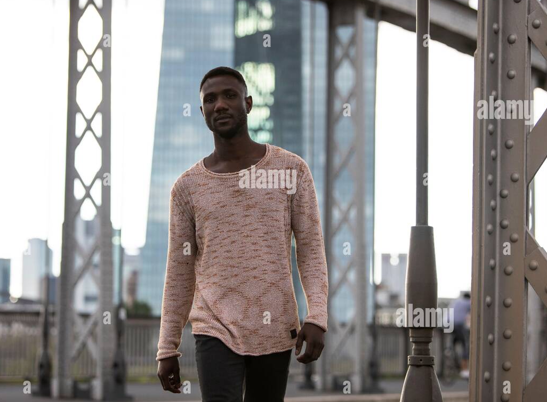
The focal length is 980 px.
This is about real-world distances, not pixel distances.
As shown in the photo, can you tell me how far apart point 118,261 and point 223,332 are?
9.61m

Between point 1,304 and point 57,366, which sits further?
point 1,304

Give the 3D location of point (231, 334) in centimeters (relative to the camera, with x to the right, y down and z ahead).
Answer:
(-16, 51, 371)

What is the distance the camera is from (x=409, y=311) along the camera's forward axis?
5.99 m

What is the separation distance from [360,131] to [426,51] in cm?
826

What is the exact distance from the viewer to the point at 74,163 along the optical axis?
1207 centimetres

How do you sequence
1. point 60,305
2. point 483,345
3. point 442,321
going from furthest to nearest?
point 442,321, point 60,305, point 483,345

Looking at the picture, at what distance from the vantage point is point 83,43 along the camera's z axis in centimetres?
1211

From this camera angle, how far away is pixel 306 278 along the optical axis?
387 cm

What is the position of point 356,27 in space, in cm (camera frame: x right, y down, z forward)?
(124, -258, 1461)

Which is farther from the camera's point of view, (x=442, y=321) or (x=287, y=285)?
(x=442, y=321)

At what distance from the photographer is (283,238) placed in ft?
12.4

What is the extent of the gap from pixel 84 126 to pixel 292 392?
485cm

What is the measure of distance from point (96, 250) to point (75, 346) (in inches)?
47.7

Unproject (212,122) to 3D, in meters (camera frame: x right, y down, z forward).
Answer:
(-0.23, -0.30, 3.81)

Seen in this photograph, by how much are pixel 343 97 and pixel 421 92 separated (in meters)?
7.91

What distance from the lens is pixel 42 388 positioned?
1254 cm

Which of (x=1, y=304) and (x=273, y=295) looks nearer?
(x=273, y=295)

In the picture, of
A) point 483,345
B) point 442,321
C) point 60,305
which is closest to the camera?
point 483,345

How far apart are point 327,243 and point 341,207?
702 millimetres

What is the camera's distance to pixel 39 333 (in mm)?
15767

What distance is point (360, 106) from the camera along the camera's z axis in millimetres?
14607

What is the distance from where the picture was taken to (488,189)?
12.0 ft
